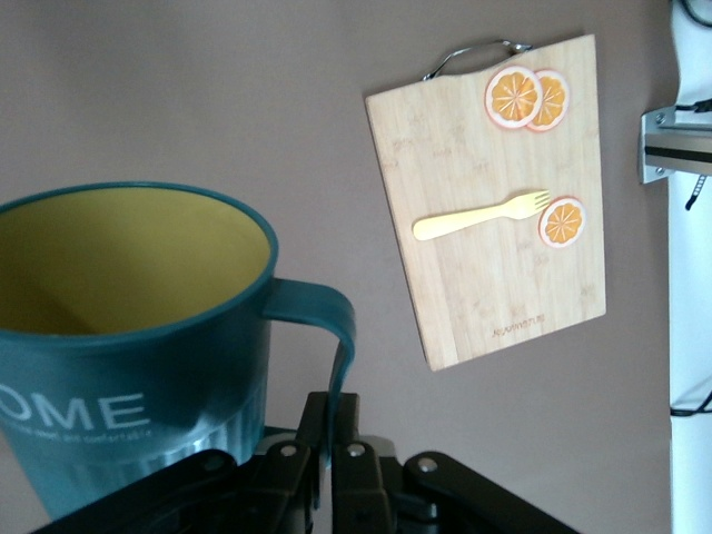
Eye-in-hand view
How much more depth does the spot at pixel (606,296) have than the spot at pixel (399,111)?
Around 13.9 cm deeper.
distance from the dark teal cup @ (134,346) to the spot at pixel (116,478)?
It comes to 4.4 cm.
Which one's nearer, the dark teal cup @ (134,346) or the spot at pixel (304,511)?
Pretty sure it's the dark teal cup @ (134,346).
Let me know the depth of the spot at pixel (363,197).
It's 46.1 cm away.
What's the depth of the spot at pixel (116,478) in this frame?
The camera is 10.8 cm from the spot at pixel (116,478).
Tell me if the spot at pixel (445,240) is farther away than the spot at pixel (221,66). True or false?
true
Could you work out the distance between the spot at pixel (399,111) and the spot at pixel (606,296)?
Just about 36.8 cm.
